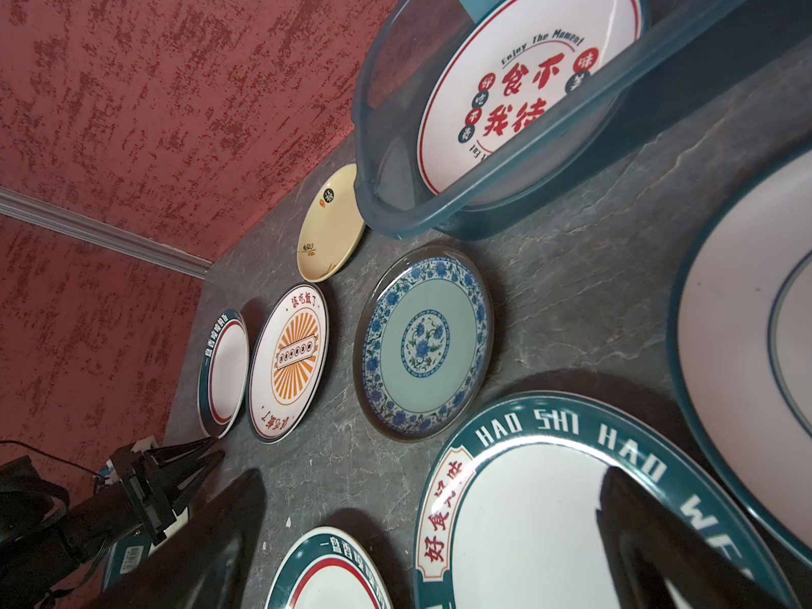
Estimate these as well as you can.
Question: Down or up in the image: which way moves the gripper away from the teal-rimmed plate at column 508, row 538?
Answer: up

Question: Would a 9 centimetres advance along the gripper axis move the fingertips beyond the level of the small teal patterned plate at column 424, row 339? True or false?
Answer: false

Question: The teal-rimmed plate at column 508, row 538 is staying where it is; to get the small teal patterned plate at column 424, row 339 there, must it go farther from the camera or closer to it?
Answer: closer

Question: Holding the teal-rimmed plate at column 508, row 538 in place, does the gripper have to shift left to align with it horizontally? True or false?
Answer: false

